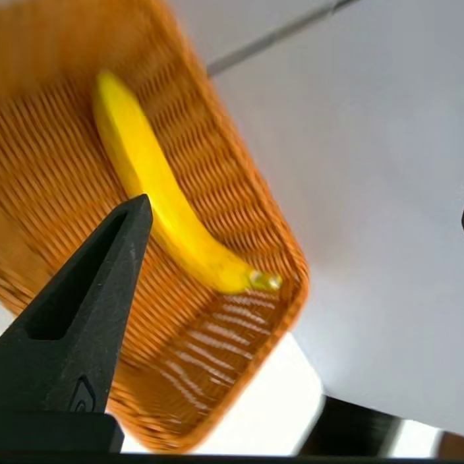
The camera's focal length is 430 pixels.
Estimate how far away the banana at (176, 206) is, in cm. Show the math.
Actual size ≈ 19.9 cm
Edges: (93, 103), (244, 291)
Size in pixels = sqrt((244 - 93)^2 + (291 - 103)^2) = 241 px
Distance from the camera = focal length * actual size / size in pixels = 430 * 19.9 / 241 = 35.5 cm
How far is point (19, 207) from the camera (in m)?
0.30
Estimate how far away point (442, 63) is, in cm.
23.7
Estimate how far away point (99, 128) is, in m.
0.33
